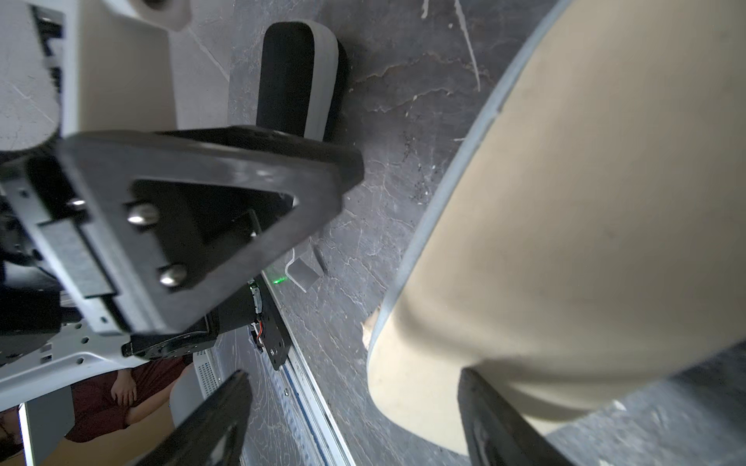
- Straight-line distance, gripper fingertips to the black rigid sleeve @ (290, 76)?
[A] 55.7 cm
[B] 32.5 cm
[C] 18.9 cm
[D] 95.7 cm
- C
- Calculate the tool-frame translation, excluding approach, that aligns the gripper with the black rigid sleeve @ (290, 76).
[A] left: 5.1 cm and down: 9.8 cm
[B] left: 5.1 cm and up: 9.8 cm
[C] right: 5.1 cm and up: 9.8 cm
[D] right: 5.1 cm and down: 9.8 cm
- B
